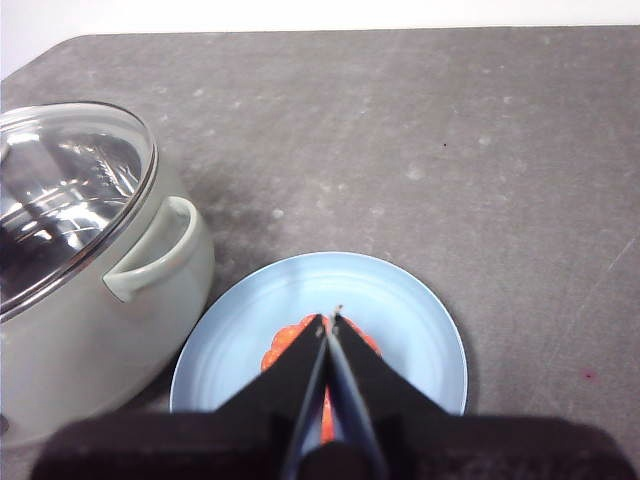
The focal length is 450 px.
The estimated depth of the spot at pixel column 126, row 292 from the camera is 26.8 centimeters.
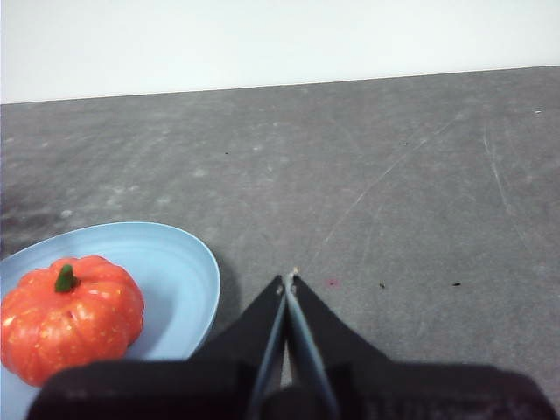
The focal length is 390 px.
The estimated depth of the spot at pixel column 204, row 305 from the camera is 28.1 centimeters.
